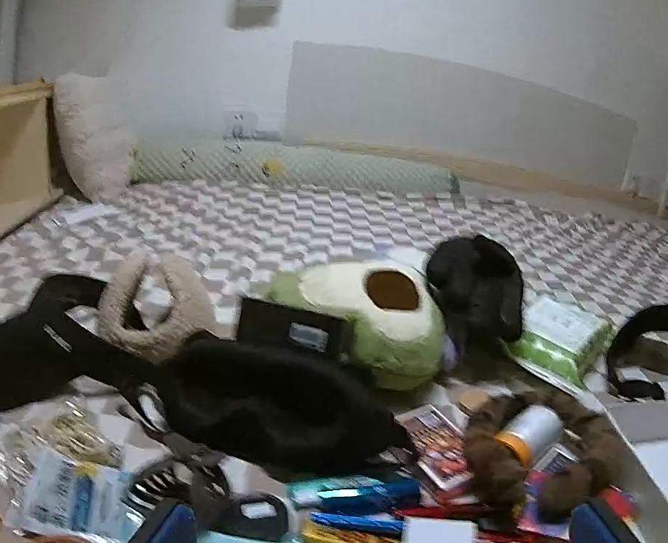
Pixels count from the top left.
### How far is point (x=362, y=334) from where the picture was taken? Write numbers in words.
forty-one centimetres

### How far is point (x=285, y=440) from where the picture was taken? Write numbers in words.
thirty-three centimetres

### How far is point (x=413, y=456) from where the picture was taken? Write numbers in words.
thirty-three centimetres

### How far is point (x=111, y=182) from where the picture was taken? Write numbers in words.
ninety-nine centimetres

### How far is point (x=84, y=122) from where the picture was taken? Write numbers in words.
ninety-one centimetres

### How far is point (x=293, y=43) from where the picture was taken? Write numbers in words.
one hundred eighteen centimetres

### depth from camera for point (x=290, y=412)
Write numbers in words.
thirty-five centimetres

